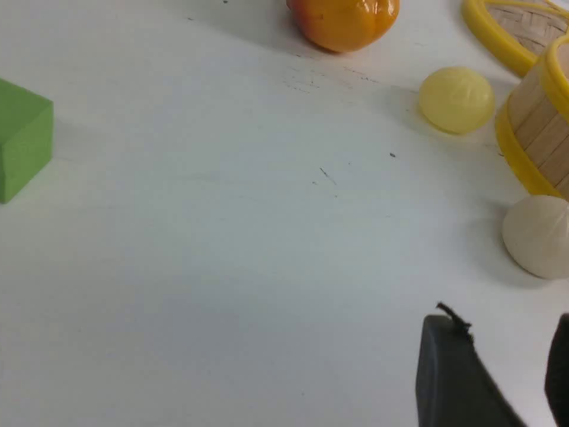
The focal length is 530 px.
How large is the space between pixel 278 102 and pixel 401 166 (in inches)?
3.52

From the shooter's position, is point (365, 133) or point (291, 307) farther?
point (365, 133)

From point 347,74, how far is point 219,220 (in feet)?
0.634

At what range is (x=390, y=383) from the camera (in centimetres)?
23.2

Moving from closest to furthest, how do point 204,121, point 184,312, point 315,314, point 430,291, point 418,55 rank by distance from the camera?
1. point 184,312
2. point 315,314
3. point 430,291
4. point 204,121
5. point 418,55

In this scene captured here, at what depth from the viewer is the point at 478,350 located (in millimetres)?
261

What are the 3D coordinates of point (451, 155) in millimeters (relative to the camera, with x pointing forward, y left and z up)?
(375, -118, 41)

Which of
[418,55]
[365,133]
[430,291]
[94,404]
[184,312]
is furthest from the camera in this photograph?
[418,55]

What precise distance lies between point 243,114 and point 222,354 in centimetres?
16.1

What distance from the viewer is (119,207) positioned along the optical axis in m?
0.247

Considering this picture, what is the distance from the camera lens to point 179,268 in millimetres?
236

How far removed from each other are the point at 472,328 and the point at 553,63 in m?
0.219

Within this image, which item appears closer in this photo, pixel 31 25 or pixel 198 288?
pixel 198 288

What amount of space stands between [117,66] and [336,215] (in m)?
0.154

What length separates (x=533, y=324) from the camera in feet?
0.939

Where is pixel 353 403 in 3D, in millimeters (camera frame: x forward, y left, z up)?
(220, -29, -78)

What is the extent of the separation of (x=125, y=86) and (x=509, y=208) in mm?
254

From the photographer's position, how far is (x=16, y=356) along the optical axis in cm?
18.9

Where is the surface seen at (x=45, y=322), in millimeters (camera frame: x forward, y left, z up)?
(200, 88, -40)

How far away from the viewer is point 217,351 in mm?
215

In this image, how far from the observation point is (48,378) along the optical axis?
188 millimetres

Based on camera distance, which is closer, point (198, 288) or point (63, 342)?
point (63, 342)

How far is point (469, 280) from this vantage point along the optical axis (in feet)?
0.960
